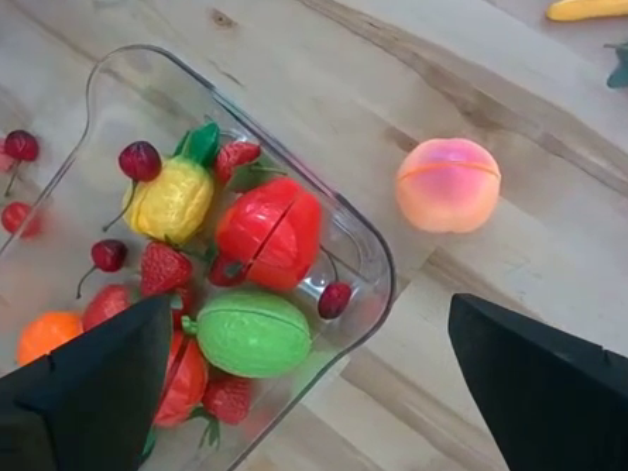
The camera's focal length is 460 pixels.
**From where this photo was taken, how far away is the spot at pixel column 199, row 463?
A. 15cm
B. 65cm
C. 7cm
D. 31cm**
D.

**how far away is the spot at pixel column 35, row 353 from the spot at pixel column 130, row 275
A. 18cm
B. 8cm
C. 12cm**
B.

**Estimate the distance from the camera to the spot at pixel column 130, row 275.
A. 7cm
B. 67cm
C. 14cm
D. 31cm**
D.

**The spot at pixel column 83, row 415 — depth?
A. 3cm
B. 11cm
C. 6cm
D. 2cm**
C.

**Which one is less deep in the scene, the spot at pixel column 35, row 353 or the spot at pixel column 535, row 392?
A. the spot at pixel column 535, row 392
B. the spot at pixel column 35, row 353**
A.

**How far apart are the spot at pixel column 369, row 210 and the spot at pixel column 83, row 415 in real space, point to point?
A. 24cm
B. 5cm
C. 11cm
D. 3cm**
A.

